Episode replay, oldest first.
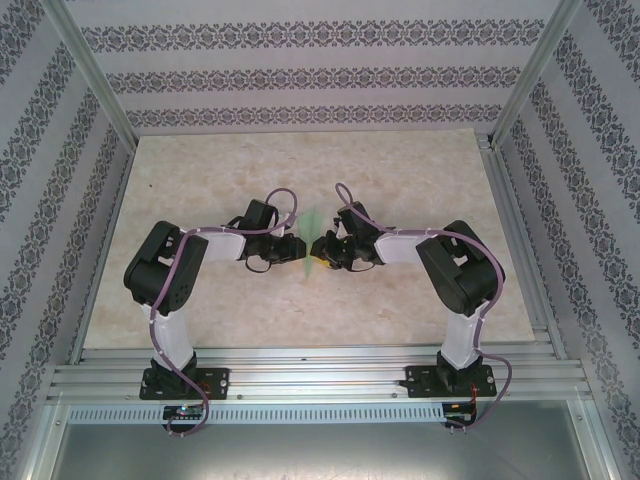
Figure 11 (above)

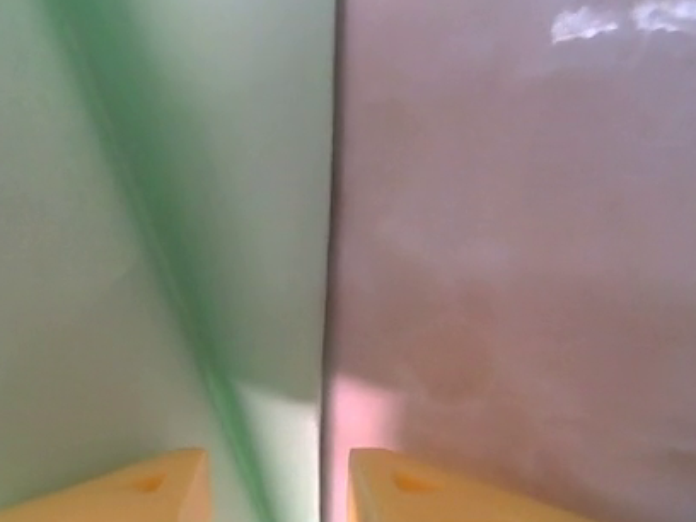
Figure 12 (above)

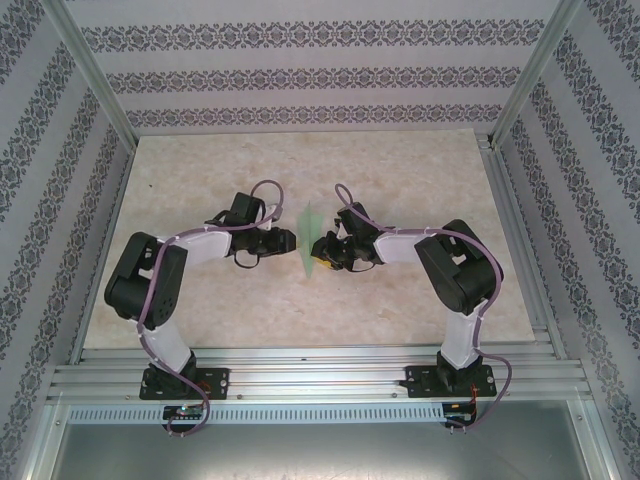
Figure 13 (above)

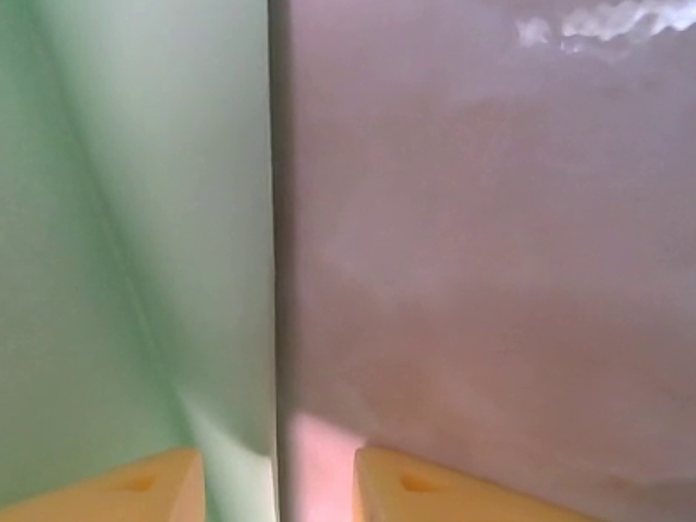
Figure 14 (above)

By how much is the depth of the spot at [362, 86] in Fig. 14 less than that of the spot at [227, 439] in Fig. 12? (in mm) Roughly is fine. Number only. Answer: 28
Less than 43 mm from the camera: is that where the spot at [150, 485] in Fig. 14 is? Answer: no
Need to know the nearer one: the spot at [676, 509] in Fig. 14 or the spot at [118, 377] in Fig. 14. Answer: spot at [676, 509] in Fig. 14
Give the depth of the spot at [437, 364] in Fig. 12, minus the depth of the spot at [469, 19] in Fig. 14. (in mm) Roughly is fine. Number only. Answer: 27
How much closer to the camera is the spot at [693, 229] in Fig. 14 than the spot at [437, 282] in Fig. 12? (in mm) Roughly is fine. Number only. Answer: 27
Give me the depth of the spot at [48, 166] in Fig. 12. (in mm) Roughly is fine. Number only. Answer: 71
